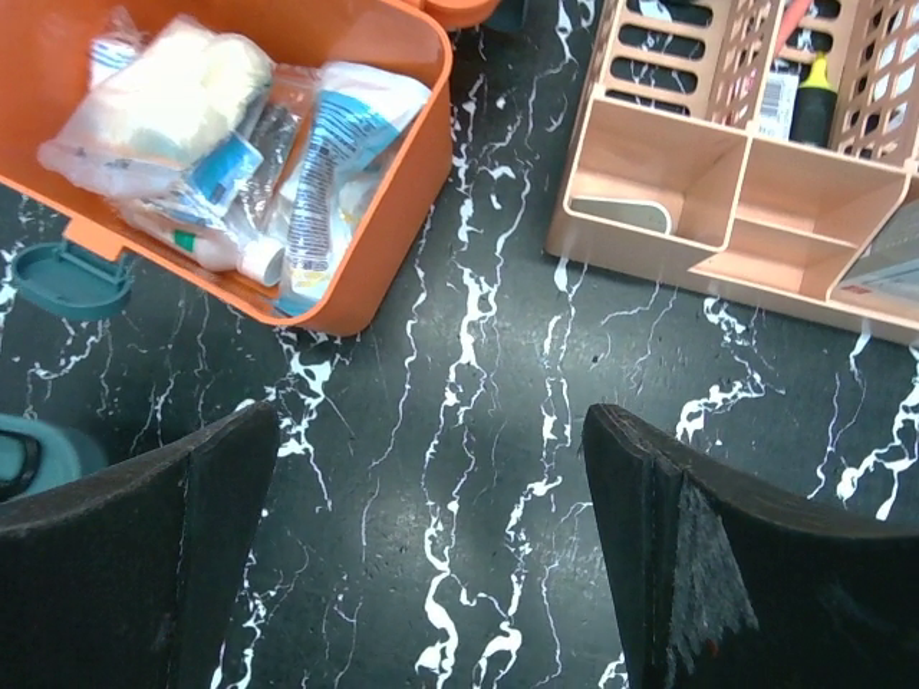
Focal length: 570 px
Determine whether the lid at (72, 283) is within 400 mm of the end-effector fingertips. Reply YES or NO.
YES
